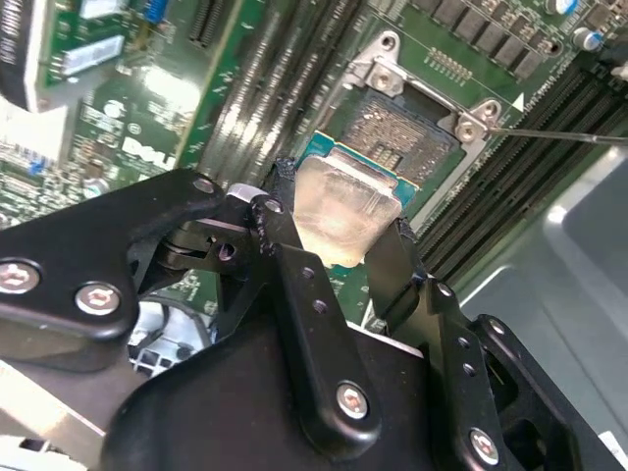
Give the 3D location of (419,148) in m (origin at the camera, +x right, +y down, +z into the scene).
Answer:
(0.050, -0.040, 0.183)

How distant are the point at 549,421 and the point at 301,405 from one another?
63 mm

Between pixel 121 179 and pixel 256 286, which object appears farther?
pixel 121 179

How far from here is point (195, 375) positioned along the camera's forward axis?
0.198 feet

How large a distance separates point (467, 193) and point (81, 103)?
7.41 inches

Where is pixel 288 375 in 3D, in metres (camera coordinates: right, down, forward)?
(-0.004, 0.025, 0.068)

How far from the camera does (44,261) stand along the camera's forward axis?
0.061 meters

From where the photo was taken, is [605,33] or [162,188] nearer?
[162,188]

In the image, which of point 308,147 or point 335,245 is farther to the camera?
point 335,245

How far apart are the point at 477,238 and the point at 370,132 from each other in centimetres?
8.8

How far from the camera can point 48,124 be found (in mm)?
170

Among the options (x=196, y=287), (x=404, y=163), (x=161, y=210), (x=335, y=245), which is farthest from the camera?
(x=196, y=287)

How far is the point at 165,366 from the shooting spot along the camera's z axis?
0.279 metres

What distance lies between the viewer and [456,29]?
0.154 m

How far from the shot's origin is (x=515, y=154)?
0.186 meters

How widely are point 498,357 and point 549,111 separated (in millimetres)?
126

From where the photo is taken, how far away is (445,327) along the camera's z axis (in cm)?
9.7

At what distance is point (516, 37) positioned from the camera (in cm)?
15.5

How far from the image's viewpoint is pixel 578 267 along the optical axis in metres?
0.177

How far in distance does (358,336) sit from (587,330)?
130 mm

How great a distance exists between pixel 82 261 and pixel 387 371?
0.201ft

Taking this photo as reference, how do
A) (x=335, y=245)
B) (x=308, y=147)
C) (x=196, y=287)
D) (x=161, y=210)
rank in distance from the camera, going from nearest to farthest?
1. (x=161, y=210)
2. (x=308, y=147)
3. (x=335, y=245)
4. (x=196, y=287)

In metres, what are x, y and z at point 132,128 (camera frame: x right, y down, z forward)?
(-0.084, -0.050, 0.181)
